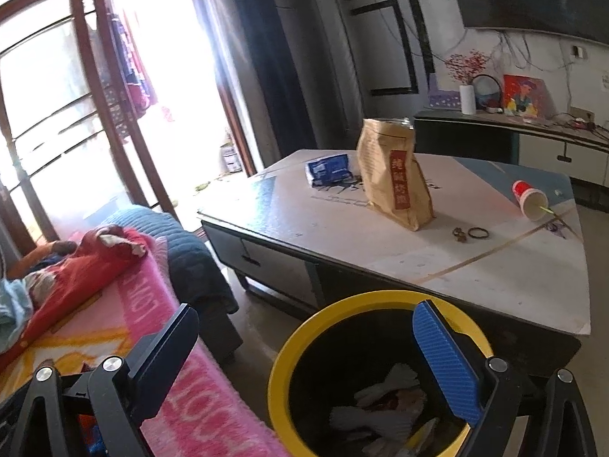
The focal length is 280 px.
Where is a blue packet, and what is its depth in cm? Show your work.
Pixel: (329, 169)
Edge pixels: (306, 175), (348, 167)
Size in pixels = sqrt((348 - 306)**2 + (175 - 167)**2) = 43 px
True size ~ 15.5 cm
Distance from the camera = focal length * true size / size in pixels = 280 * 15.5 / 43 = 100.9 cm
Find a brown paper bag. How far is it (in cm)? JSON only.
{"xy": [392, 177], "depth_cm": 58.5}
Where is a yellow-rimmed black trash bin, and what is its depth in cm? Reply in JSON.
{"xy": [278, 380], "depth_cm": 30.7}
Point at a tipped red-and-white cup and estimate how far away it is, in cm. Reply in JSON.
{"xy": [529, 200], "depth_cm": 50.2}
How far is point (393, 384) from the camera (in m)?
0.435
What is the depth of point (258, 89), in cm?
162.9
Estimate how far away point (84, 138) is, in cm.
121.0
